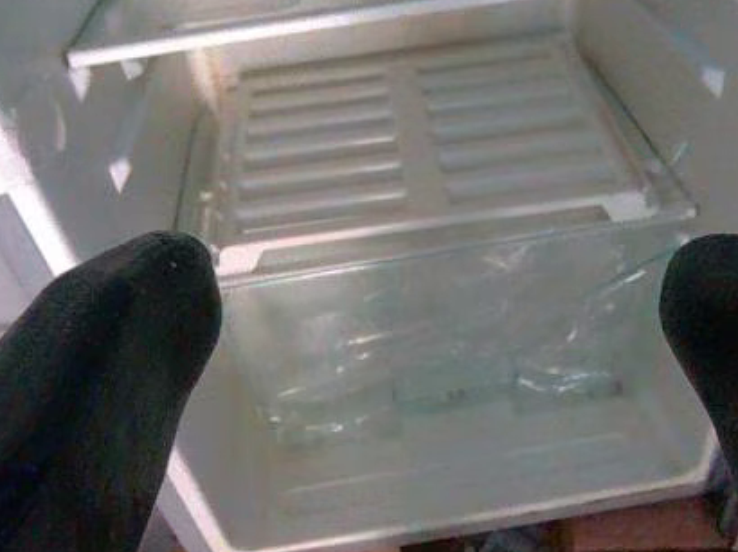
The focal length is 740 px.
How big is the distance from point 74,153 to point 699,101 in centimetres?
36.9

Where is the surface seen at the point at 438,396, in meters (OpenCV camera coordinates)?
(0.060, 0.103, 0.638)

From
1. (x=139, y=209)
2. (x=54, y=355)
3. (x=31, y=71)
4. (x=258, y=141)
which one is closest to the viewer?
(x=54, y=355)

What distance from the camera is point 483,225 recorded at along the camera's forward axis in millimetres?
486

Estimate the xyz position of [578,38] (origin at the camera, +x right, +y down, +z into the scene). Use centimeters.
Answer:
(18.5, -21.0, 63.0)

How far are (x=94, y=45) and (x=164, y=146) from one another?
0.428 ft

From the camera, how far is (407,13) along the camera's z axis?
387mm

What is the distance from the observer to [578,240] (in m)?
0.505

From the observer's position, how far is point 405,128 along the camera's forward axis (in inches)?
22.05

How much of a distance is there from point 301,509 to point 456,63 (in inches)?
15.69

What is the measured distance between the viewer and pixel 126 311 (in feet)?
0.251

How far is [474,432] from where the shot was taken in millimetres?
644

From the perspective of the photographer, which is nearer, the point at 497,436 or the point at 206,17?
the point at 206,17

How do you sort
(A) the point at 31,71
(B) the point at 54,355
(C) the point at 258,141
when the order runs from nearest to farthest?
(B) the point at 54,355, (A) the point at 31,71, (C) the point at 258,141

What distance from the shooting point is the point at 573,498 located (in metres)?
0.600

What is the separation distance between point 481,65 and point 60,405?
0.594m

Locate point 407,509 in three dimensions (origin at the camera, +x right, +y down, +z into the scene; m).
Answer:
(0.032, 0.190, 0.611)

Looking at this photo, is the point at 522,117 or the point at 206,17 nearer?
the point at 206,17

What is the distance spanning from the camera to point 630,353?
0.609 metres

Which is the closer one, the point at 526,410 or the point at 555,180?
the point at 555,180

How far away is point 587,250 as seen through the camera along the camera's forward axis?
513mm

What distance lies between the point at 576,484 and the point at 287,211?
32.8cm

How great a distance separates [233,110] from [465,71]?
0.199 meters
